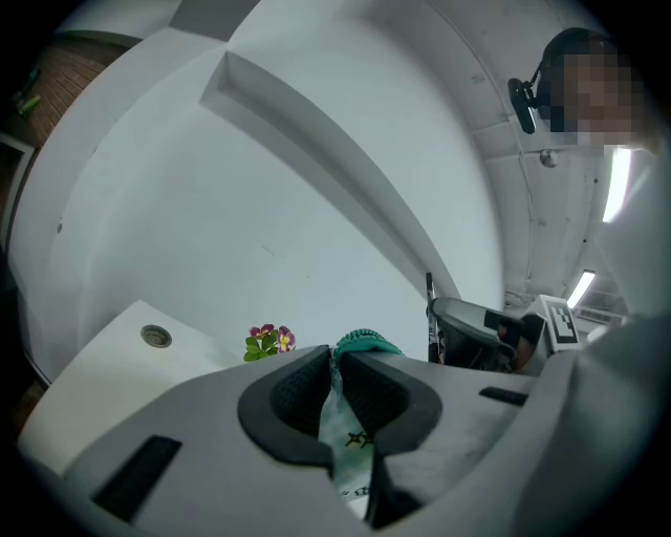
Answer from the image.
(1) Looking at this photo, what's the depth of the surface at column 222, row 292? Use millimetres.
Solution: It's about 456 mm away.
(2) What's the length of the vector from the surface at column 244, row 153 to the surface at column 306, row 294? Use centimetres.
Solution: 55.6 cm
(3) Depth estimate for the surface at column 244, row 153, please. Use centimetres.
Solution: Depth: 42.7 cm.
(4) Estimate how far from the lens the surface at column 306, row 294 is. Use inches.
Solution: Somewhere near 23.5 in.
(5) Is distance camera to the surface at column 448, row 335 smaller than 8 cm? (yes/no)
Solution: no
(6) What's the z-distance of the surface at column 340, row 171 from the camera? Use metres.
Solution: Maybe 0.597 m.
